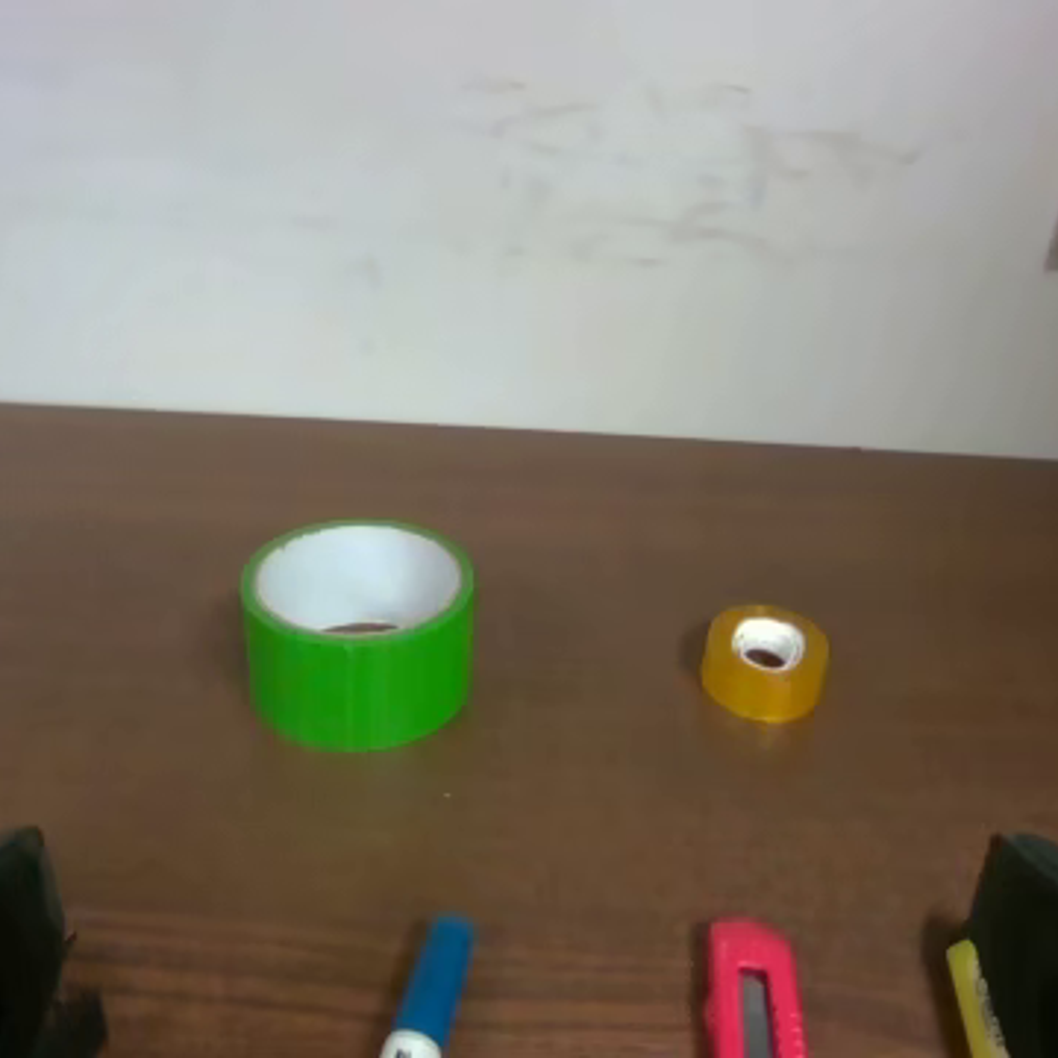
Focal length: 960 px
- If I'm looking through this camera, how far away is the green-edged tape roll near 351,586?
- ~416 millimetres
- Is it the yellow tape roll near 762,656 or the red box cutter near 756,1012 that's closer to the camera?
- the red box cutter
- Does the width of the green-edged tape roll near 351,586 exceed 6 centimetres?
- yes
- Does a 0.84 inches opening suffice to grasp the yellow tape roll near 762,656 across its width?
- no
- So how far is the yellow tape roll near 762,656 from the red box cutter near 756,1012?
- ~176 millimetres
